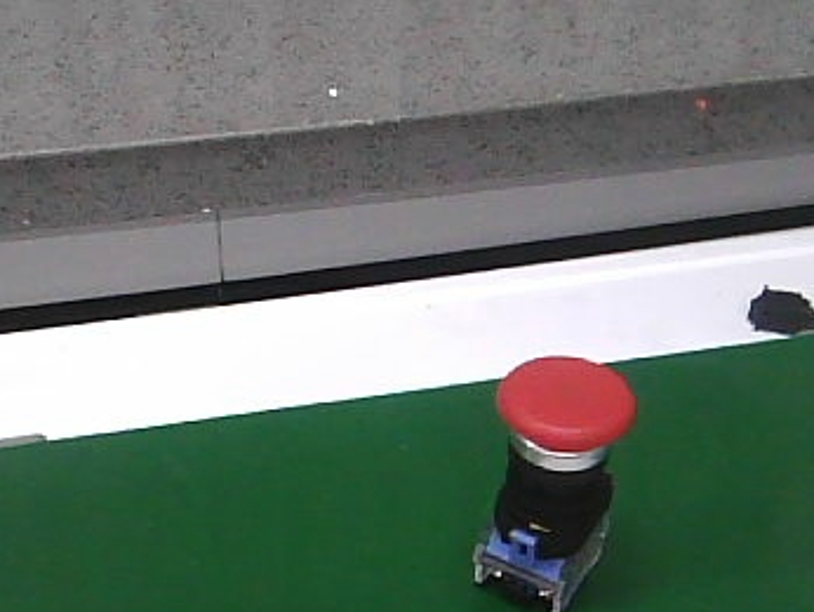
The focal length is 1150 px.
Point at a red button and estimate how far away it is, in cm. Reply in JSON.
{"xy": [563, 403], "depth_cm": 31.3}
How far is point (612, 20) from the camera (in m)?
0.621
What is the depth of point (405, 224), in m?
0.596
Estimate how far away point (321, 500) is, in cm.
39.9
